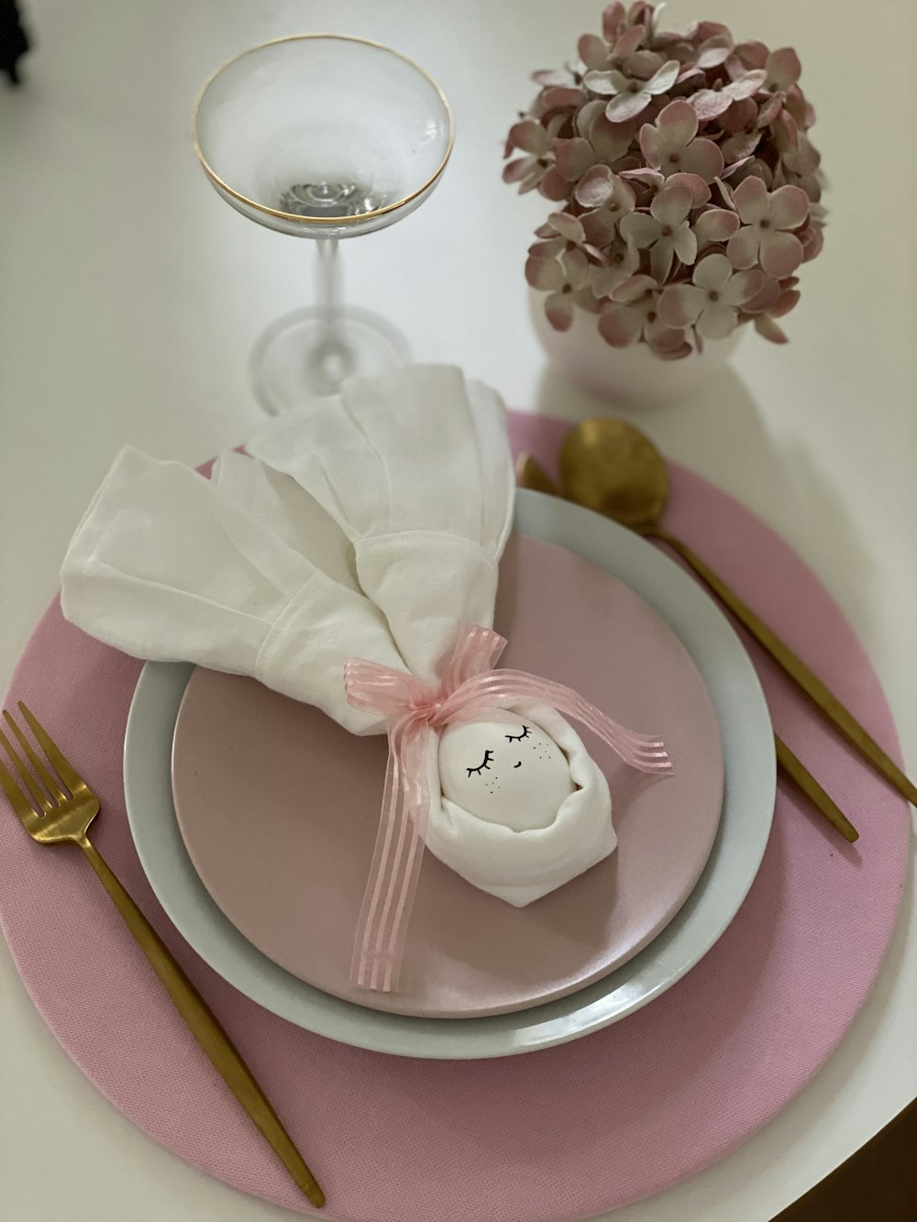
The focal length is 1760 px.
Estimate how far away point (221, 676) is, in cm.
71.0
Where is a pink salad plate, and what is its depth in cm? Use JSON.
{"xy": [461, 935], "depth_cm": 66.5}
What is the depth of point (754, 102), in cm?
74.9
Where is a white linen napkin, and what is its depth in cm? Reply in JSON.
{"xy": [350, 586], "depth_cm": 73.0}
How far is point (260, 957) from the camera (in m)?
0.663
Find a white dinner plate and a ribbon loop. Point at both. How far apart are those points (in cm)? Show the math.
White dinner plate: pixel (565, 1009), depth ≈ 66.0 cm
Ribbon loop: pixel (414, 782), depth ≈ 67.4 cm
Offset across the image ≈ 10.2 cm
Depth offset = 67.4 - 66.0 = 1.4 cm
Total distance = √(offset across the image² + depth offset²) = √(10.2² + 1.4²) = 10.3 cm
